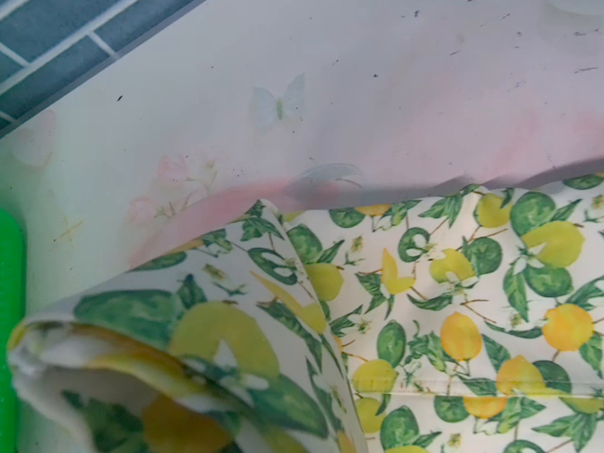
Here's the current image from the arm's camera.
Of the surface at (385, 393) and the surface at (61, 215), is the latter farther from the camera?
yep
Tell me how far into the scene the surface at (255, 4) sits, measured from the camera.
32.4 centimetres
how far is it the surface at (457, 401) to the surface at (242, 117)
23.4 centimetres
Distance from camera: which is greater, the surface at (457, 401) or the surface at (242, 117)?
the surface at (242, 117)
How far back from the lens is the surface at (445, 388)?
18.1 centimetres
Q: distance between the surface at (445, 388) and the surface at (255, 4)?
29.5 centimetres
